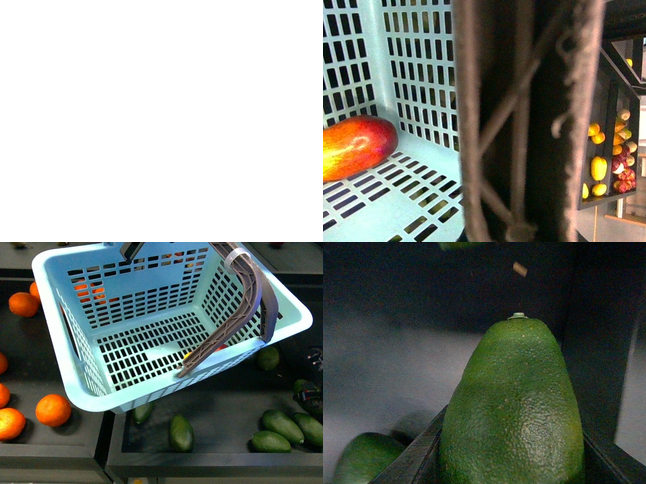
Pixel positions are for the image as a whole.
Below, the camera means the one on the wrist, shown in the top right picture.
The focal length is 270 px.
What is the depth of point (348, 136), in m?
0.278
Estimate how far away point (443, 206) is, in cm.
26.5
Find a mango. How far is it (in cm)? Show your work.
Pixel: (342, 148)
Endpoints: (333, 126), (353, 175)
Span in the image = sqrt((353 - 333)^2 + (175 - 126)^2) = 53 px
Actual span: about 5.6 cm
Distance = focal length * actual span / span in the image = 270 * 5.6 / 53 = 28.5 cm
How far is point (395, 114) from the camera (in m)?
0.347
